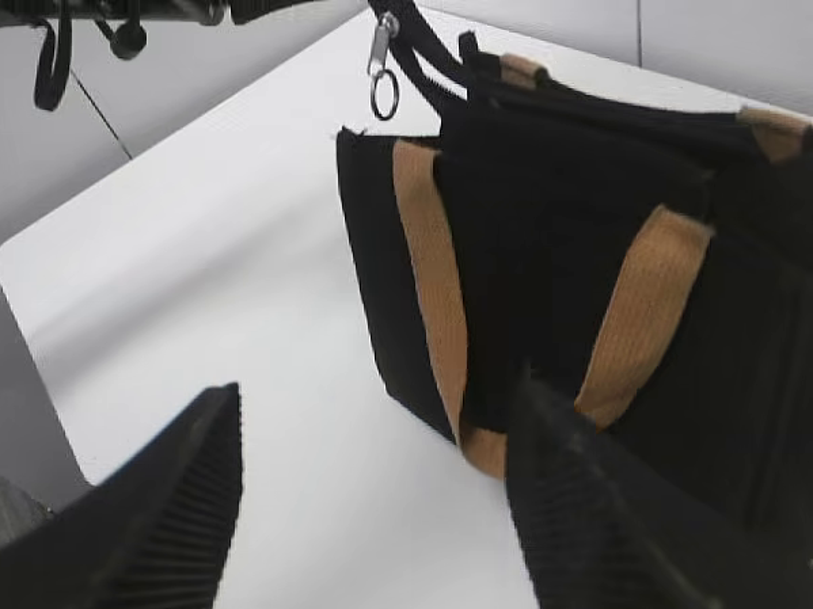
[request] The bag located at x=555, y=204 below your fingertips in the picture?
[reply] No.
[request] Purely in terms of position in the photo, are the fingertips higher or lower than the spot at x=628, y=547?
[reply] The fingertips are higher in the photo.
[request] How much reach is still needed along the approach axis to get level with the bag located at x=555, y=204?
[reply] It's 6 inches.
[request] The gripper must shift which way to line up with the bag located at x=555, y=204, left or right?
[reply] Looks like right.
